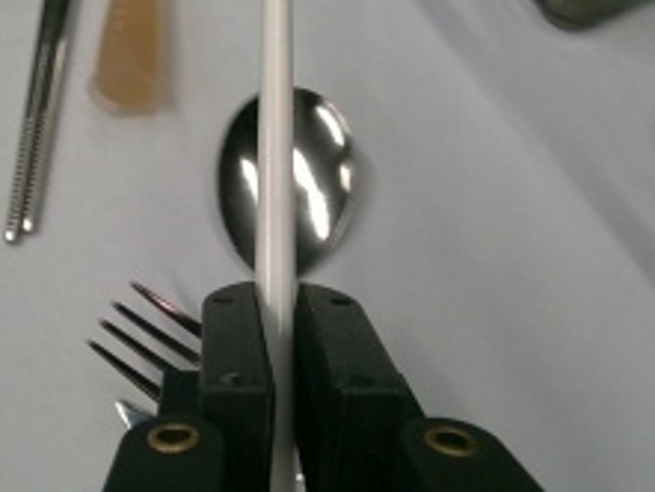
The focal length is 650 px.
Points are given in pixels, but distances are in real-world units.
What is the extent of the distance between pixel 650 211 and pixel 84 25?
0.574 feet

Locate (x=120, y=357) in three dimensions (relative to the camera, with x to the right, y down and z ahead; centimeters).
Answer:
(-5.3, 2.8, 15.7)

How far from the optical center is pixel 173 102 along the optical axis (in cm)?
19.3

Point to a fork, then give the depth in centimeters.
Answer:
(155, 333), 16.0 centimeters

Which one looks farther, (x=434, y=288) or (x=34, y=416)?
(x=434, y=288)

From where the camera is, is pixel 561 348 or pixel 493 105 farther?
pixel 493 105

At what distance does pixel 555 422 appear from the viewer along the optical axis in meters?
0.16

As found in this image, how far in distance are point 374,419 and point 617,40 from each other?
0.18 meters

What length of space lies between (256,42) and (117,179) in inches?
2.46

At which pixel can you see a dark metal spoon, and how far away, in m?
(315, 179), 0.170 m

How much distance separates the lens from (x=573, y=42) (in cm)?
20.8

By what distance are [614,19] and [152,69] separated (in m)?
0.14

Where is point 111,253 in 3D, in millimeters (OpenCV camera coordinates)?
(-59, 2, 169)

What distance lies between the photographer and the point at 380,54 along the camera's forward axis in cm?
20.4

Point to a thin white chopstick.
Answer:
[274,123]

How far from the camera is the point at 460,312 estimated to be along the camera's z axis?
0.551 ft

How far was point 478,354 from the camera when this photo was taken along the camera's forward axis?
0.16 m

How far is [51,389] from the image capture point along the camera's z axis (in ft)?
0.50

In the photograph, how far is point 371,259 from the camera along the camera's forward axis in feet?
0.57

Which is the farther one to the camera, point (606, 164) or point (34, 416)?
point (606, 164)
